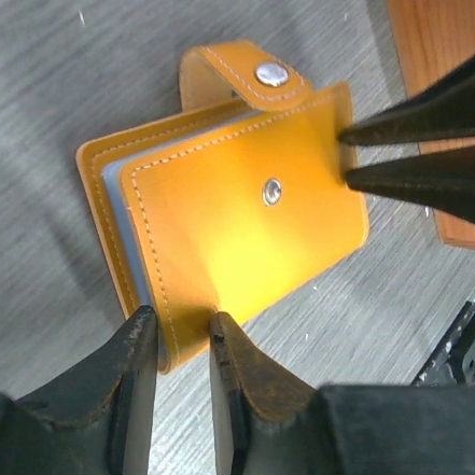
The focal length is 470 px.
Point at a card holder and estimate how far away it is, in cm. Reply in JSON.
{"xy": [227, 210], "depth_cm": 14.3}
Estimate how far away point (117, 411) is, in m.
0.07
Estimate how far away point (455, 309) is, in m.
0.31
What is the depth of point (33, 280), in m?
0.14
